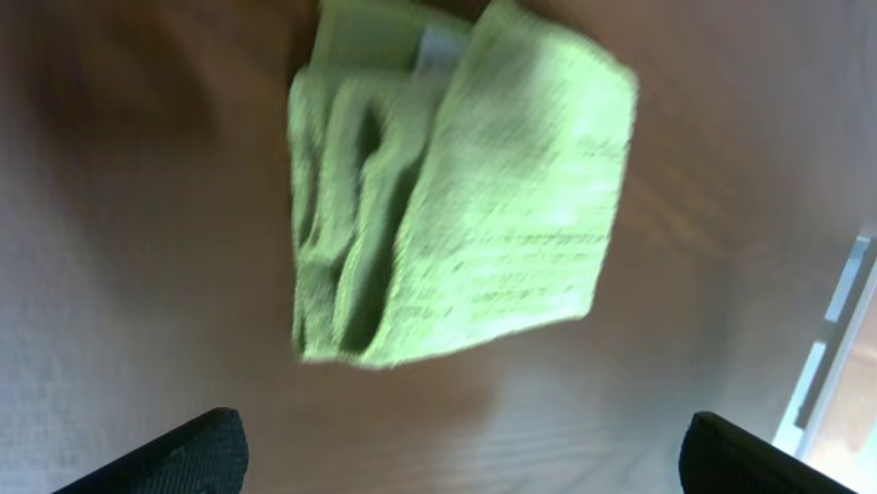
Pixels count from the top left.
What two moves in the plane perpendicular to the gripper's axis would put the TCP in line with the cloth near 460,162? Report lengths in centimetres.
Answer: 0.1 cm right and 3.6 cm up
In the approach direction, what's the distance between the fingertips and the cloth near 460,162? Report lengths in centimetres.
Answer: 7.4 cm
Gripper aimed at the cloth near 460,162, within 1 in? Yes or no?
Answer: No
